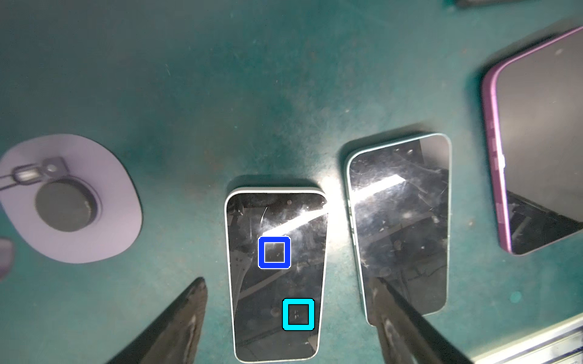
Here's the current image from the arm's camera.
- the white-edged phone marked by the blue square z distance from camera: 15.3 centimetres
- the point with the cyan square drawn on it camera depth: 16.9 centimetres
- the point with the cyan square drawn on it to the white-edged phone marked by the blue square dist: 5.9 centimetres
